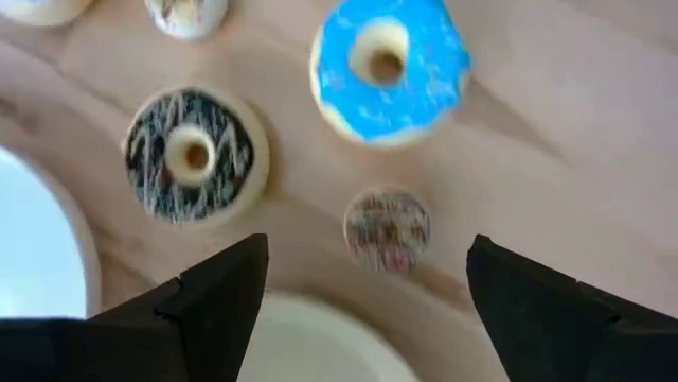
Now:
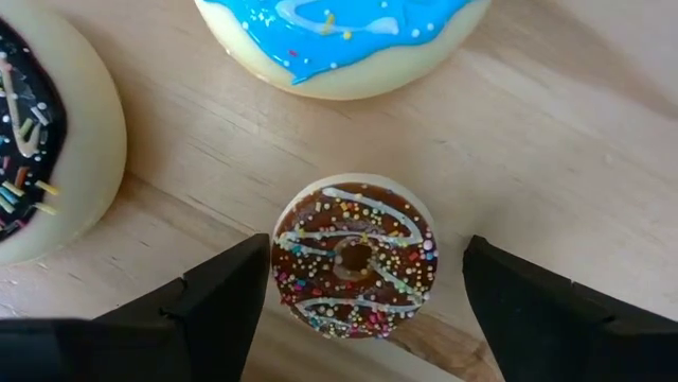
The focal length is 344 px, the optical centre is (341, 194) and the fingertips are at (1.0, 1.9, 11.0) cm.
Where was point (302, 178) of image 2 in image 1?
[362, 187]
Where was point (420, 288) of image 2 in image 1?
[422, 246]
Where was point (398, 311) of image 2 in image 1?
[411, 258]
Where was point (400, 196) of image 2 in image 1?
[411, 195]
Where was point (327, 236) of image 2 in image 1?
[375, 213]
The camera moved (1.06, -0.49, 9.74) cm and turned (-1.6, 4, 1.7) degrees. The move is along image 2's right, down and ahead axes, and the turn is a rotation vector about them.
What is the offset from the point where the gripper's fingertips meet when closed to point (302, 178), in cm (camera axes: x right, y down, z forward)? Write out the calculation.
In image 1: (362, 187)
Lens distortion: small
Corrected for the turn = (362, 187) rotated by (1.6, -4, -1.7) degrees = (338, 177)
Parallax in x = 338 - 302 = 36 px
Pixels from centre = 338 - 341 = -3 px
Depth = (focal length * move right - pixels from centre * move ahead) / parallax = (344 * 1.06 - (-3) * 9.74) / 36 = (364.64 - (-29.22)) / 36 = 393.86 / 36 = 10.9 cm
Right of the camera = (x - centre x) * depth / focal length = (302 - 341) * 10.9 / 344 = -1.2 cm
Down from the camera = (y - centre y) * depth / focal length = (178 - 194) * 10.9 / 344 = -0.5 cm
Offset = (right, down, depth) - fingertips = (-1.2, -0.5, 10.9) - (1.0, 1.9, 11.0) = (-2.2, -2.4, -0.1) cm
Would closing now pinch that exact spot? no
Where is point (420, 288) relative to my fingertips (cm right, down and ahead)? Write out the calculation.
In image 1: (422, 246)
Lens distortion: small
Corrected for the turn = (422, 246) rotated by (1.6, -4, -1.7) degrees = (398, 234)
Parallax in y = 234 - 288 = -54 px
Pixels from centre = 234 - 194 = 40 px
Depth = (focal length * move down - pixels from centre * move ahead) / parallax = (344 * (-0.49) - 40 * 9.74) / (-54) = (-168.56 - 389.6) / (-54) = -558.16 / (-54) = 10.3 cm
Right of the camera = (x - centre x) * depth / focal length = (420 - 341) * 10.3 / 344 = 2.4 cm
Down from the camera = (y - centre y) * depth / focal length = (288 - 194) * 10.3 / 344 = 2.8 cm
Offset = (right, down, depth) - fingertips = (2.4, 2.8, 10.3) - (1.0, 1.9, 11.0) = (1.4, 0.9, -0.7) cm
Would closing now pinch that exact spot? yes
